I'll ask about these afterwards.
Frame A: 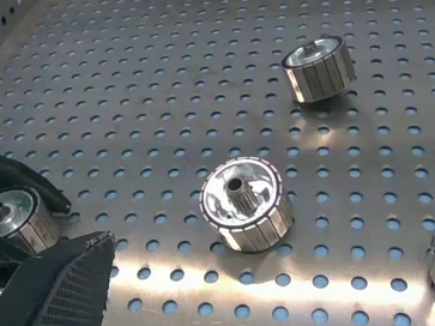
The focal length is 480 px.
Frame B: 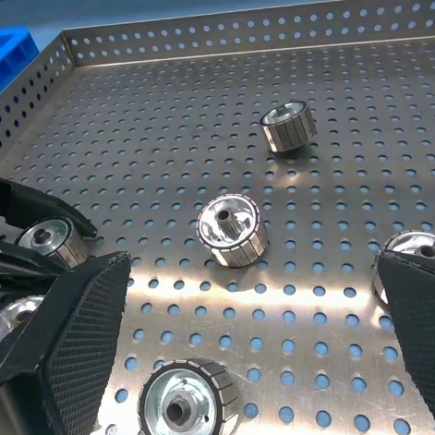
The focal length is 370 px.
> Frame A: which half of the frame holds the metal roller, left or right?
Right.
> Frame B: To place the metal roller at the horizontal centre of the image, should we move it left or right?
Left.
